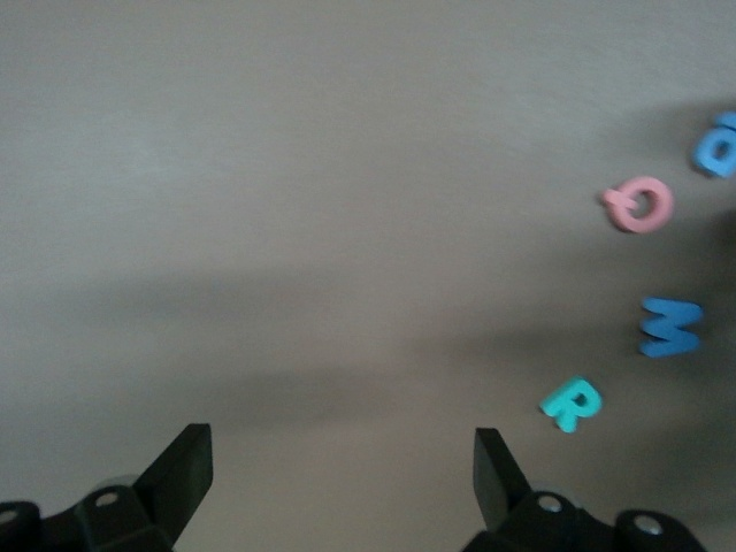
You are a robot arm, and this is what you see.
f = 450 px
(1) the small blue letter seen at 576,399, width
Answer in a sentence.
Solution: A gripper closing on the small blue letter seen at 576,399 needs an opening of about 3.2 cm.
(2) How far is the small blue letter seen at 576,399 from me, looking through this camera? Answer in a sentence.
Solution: Judging by eye, the small blue letter seen at 576,399 is 29.8 cm from the camera.
